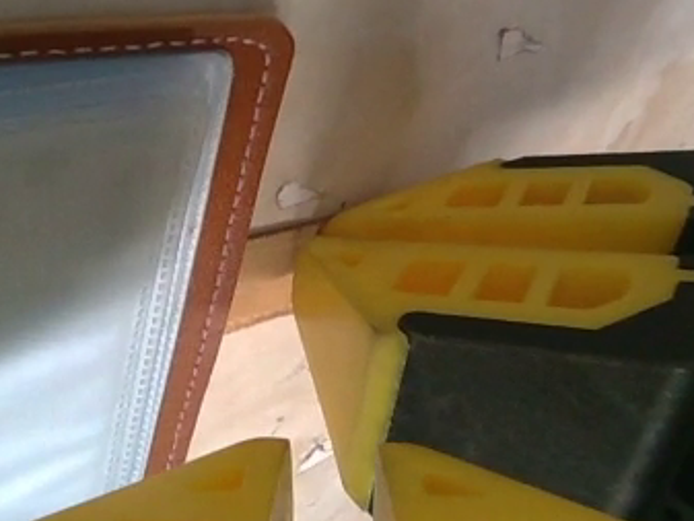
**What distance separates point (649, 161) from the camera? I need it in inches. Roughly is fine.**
5

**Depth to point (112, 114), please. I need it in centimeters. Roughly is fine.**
9

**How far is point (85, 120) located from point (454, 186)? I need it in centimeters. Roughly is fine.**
8

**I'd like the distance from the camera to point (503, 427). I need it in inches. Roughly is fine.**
4

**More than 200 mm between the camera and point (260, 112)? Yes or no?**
No

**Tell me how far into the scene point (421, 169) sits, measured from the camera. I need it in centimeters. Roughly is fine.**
16

